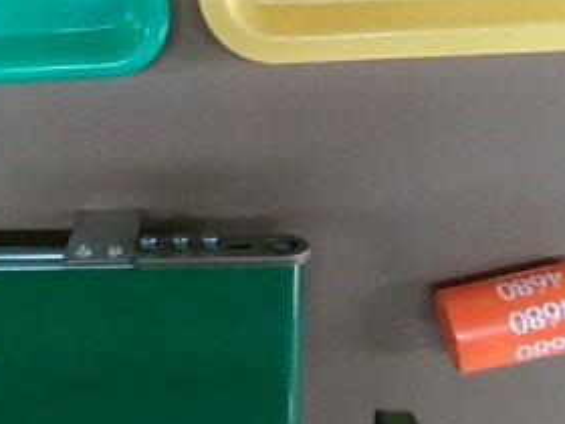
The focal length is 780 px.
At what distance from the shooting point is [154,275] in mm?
363

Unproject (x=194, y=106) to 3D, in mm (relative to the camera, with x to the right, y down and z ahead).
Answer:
(-46, -55, 403)

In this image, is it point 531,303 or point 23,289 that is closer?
point 23,289

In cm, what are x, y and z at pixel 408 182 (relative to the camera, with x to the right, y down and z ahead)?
(6.7, -1.6, 43.0)

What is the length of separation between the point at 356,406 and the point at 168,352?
0.15 metres

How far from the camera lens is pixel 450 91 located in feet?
1.35

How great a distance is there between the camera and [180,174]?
0.42 meters

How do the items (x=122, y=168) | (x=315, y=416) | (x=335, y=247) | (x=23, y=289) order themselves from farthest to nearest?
(x=315, y=416) → (x=335, y=247) → (x=122, y=168) → (x=23, y=289)

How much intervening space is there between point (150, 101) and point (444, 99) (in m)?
0.15

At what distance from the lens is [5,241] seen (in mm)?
422

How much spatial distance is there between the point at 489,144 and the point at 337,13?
4.33 inches

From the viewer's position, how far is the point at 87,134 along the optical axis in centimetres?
40.4

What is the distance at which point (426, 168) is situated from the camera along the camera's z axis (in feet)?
1.40

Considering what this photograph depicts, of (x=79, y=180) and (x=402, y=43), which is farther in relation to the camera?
(x=79, y=180)

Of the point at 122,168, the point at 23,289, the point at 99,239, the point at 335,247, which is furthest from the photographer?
the point at 335,247

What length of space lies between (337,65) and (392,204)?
0.273 ft

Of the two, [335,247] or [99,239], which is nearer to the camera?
[99,239]

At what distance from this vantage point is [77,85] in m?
0.39

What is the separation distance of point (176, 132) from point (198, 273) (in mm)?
84

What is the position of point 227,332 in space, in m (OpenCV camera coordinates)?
(-0.027, 0.057, 0.379)

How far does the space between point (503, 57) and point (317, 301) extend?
0.544 ft

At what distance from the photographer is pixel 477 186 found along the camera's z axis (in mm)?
434

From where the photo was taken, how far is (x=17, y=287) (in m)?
0.36
